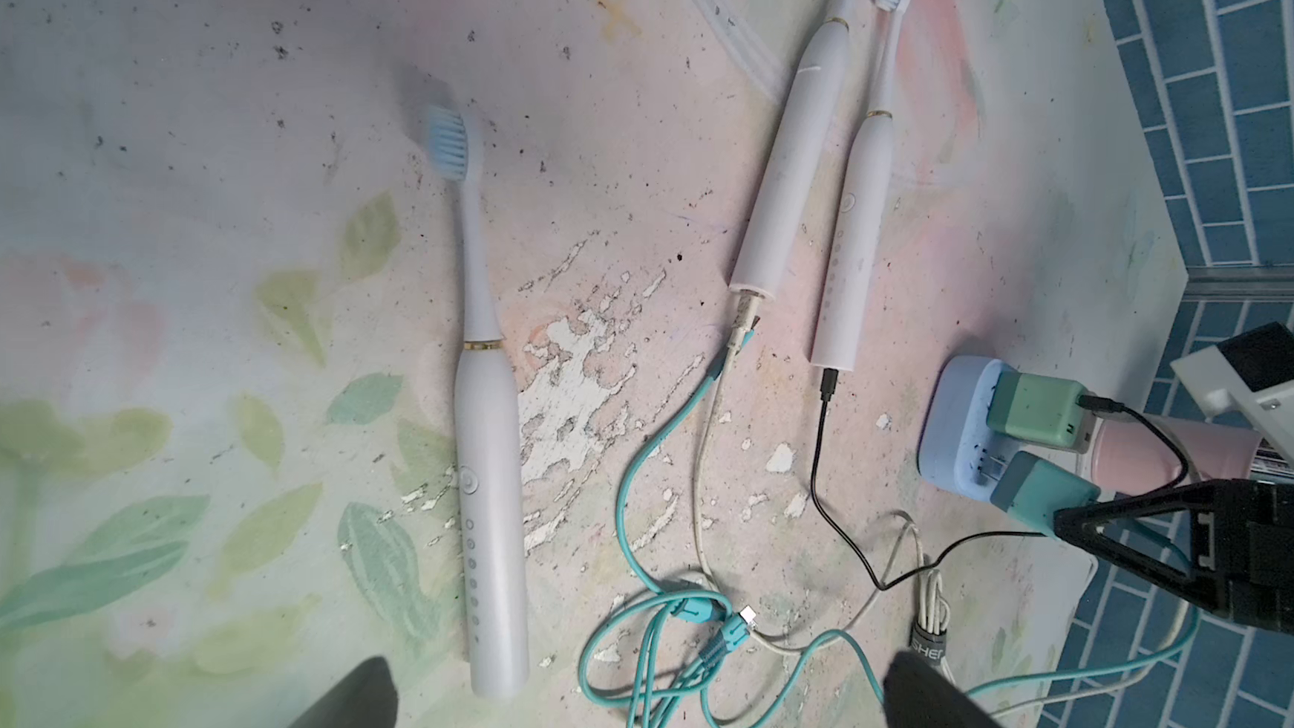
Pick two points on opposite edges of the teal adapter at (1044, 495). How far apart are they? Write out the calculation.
Real span: about 4.1 cm
Opposite edges: (1029, 527), (1059, 467)
Apparent span = sqrt((1059 - 1029)^2 + (527 - 467)^2) = 67 px
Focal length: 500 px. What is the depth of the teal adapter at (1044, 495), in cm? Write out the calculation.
Distance = focal length * real span / apparent span = 500 * 4.1 / 67 = 30.6 cm
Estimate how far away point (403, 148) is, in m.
0.177
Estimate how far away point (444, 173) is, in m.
0.170
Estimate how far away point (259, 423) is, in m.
0.167
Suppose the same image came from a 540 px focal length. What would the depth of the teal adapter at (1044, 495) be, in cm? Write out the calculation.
Distance = focal length * real span / apparent span = 540 * 4.1 / 67 = 33.0 cm
